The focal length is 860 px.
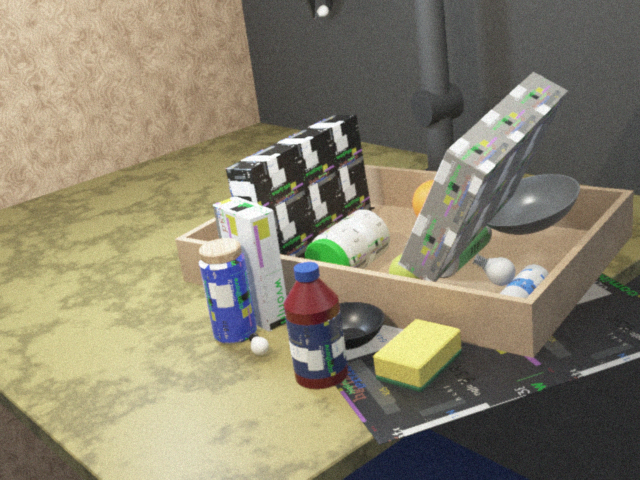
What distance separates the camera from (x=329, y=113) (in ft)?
6.749

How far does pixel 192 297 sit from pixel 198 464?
431mm

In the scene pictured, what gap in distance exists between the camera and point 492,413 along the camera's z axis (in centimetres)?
198.9

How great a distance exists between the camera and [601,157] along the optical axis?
1.528m

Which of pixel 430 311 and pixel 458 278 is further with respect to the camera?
pixel 458 278

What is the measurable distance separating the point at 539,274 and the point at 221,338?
44.5 centimetres

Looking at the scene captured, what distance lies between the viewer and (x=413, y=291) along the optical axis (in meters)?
1.129

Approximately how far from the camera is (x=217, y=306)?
1.161 m

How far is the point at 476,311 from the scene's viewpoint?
1082 mm

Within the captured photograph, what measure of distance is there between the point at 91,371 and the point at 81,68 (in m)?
0.972

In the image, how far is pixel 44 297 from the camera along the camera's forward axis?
4.634ft

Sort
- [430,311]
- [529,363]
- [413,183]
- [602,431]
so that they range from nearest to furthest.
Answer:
[529,363] → [430,311] → [413,183] → [602,431]

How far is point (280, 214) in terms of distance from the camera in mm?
1325

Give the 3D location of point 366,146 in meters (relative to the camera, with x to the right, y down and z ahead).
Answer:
(0.107, -0.215, 1.966)

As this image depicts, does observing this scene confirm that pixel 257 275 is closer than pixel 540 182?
Yes

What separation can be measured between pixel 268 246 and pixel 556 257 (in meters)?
0.451

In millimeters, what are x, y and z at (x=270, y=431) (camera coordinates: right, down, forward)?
(-57, 221, 987)

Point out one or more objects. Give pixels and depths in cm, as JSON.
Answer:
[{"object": "bulb", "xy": [258, 344], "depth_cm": 113.7}, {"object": "bowl", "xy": [536, 204], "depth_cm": 135.1}]
